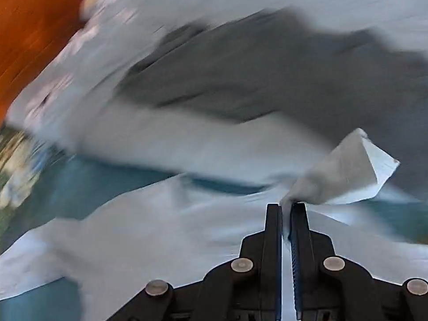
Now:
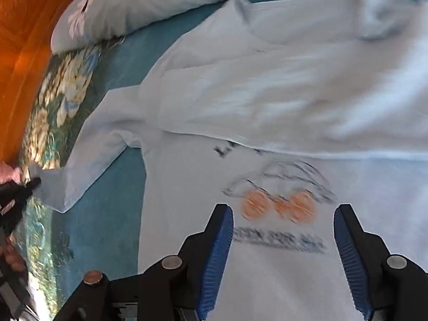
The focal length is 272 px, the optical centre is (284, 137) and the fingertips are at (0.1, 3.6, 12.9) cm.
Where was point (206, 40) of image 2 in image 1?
[146, 209]
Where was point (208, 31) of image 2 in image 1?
[149, 200]
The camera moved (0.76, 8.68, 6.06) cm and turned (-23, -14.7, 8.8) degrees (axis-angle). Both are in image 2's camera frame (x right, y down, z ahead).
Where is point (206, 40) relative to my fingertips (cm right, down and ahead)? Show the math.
In image 1: (146, 209)
Lens distortion: too large to triangulate
Depth ≈ 27.8 cm
Right of the camera ≈ -8.6 cm
Down from the camera ≈ -10.6 cm
From the fingertips = (right, down, depth) - fingertips = (-8.6, -10.6, 27.8) - (0.1, 3.6, 12.9) = (-8.7, -14.2, 14.9) cm
Would closing now pinch that exact spot? no
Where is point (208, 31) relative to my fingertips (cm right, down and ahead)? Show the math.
In image 1: (149, 200)
Lens distortion: too large to triangulate
Depth ≈ 27.7 cm
Right of the camera ≈ -8.4 cm
Down from the camera ≈ -11.8 cm
From the fingertips = (right, down, depth) - fingertips = (-8.4, -11.8, 27.7) - (0.1, 3.6, 12.9) = (-8.5, -15.4, 14.8) cm
Would closing now pinch that exact spot? no
